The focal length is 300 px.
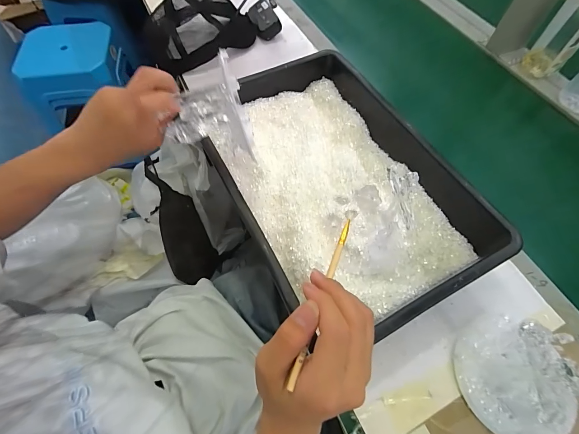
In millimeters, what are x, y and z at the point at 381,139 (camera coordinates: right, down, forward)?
(148, -125, 477)

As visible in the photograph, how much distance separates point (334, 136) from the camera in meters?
0.483

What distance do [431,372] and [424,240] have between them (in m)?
0.163

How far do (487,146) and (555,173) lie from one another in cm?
15.0

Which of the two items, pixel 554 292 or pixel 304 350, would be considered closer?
pixel 304 350

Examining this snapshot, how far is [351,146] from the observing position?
0.472 meters

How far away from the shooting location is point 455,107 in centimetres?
74.0

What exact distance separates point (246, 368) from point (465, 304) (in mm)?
304

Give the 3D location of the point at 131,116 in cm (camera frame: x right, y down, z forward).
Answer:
(-15.7, -10.1, 29.5)

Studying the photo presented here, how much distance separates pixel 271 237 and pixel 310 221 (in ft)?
0.186

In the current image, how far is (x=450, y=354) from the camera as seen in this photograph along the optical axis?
0.358 metres

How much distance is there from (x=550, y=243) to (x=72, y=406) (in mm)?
767

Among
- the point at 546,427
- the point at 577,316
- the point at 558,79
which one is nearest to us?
the point at 546,427

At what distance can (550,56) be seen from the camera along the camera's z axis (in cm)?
62.2

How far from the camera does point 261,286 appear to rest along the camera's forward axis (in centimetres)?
48.5

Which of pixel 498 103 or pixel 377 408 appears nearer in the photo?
pixel 377 408

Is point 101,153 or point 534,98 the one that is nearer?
point 101,153

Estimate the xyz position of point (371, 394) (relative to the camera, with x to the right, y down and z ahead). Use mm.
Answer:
(94, 205, 340)

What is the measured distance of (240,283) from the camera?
1.610ft

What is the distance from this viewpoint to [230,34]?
2.030 feet

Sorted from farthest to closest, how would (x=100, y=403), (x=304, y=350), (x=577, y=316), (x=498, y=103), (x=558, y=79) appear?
(x=498, y=103)
(x=558, y=79)
(x=577, y=316)
(x=100, y=403)
(x=304, y=350)

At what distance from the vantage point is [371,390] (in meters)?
0.343

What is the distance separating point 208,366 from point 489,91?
2.649 ft
